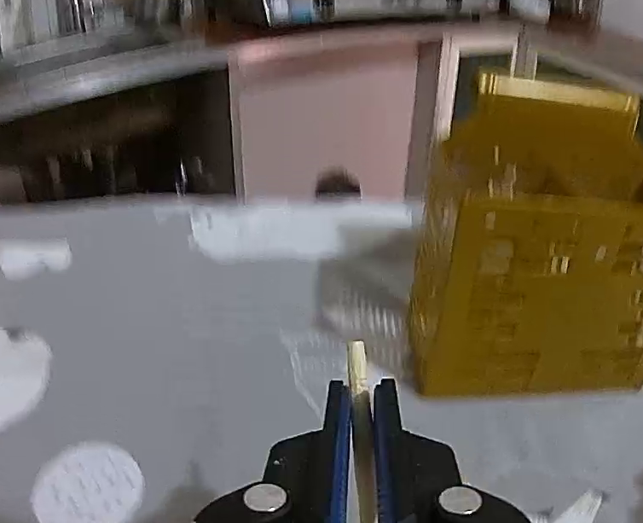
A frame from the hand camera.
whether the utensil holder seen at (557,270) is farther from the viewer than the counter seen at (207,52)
No
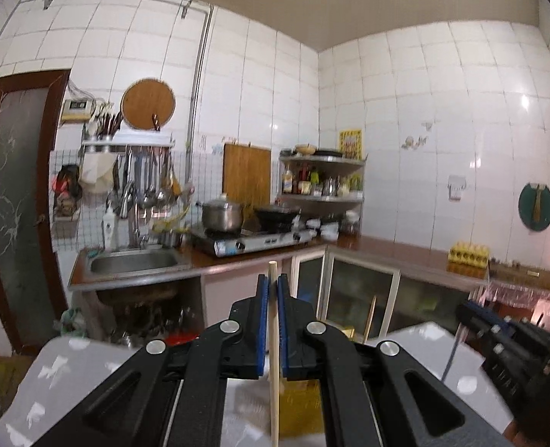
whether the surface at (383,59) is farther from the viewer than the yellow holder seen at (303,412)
Yes
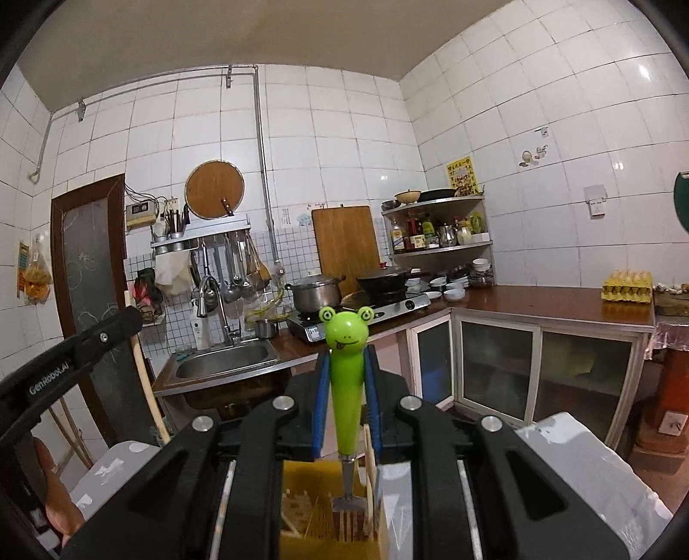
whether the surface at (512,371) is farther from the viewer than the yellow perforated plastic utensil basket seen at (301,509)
Yes
